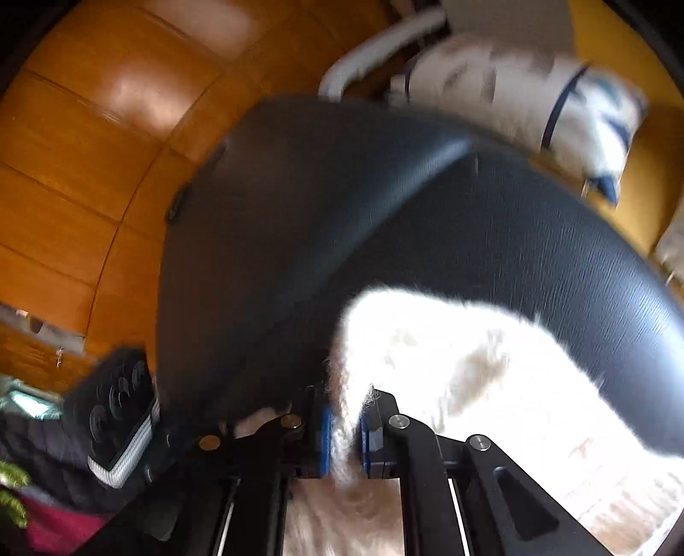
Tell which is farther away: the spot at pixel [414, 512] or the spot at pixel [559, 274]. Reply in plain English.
That's the spot at pixel [559, 274].
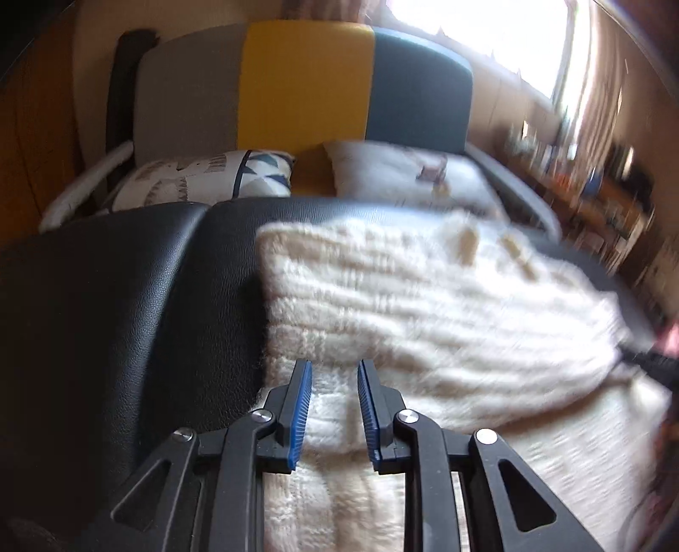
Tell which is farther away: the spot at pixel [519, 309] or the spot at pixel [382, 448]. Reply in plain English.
That's the spot at pixel [519, 309].
